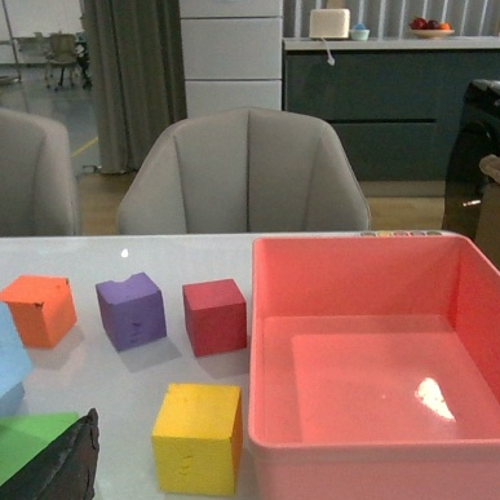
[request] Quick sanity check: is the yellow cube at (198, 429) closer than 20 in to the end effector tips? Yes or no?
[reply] yes
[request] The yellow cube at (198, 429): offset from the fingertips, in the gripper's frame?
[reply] 1.8 in to the left, 7.9 in down, 8.2 in forward
